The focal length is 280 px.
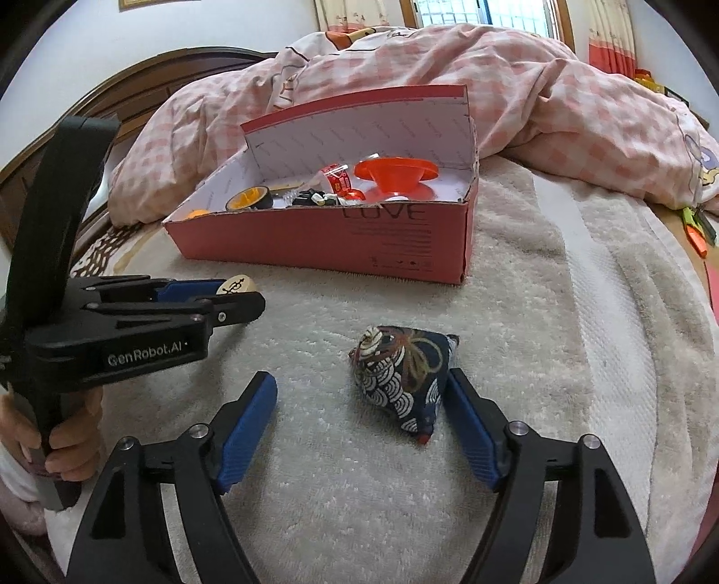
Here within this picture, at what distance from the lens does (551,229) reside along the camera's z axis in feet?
0.491

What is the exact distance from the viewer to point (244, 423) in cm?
7.7

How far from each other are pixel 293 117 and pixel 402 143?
0.420 ft

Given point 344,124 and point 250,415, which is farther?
point 344,124

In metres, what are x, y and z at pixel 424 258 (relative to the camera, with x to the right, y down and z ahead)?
(0.035, -0.024, 0.146)

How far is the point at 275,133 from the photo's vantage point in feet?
0.918

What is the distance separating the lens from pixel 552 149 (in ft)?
0.677

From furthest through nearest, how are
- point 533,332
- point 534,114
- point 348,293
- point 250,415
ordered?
point 534,114
point 348,293
point 533,332
point 250,415

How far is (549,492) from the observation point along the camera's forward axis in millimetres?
70

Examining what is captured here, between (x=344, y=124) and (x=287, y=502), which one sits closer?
(x=287, y=502)

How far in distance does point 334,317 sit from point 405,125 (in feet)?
0.679

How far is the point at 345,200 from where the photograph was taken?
7.83 inches

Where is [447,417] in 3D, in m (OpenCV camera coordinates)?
(0.037, 0.048, 0.105)

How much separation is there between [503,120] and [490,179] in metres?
0.068

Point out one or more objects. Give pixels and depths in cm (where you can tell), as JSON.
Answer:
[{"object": "box", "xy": [324, 237], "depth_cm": 16.0}, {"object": "pink checked quilt", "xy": [516, 90], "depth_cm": 18.4}, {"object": "dark patterned beanbag", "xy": [401, 380], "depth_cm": 9.8}, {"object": "wooden headboard", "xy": [134, 94]}]

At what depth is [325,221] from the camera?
150 millimetres

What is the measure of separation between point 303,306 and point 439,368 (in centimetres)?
9.5

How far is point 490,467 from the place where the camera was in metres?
0.061
